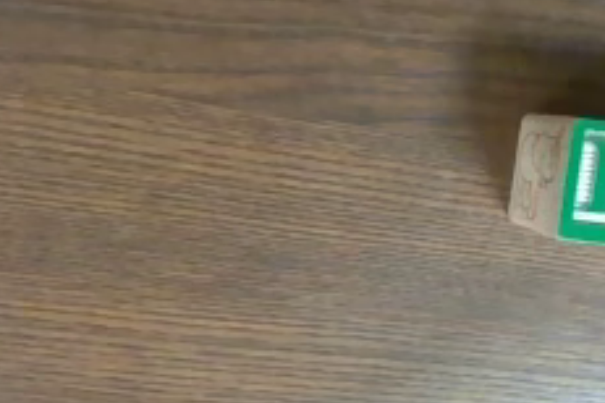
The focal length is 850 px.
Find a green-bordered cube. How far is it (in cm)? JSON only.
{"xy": [595, 166], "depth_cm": 20.5}
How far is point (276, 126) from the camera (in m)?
0.219
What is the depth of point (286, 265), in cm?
22.4
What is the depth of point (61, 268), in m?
0.212
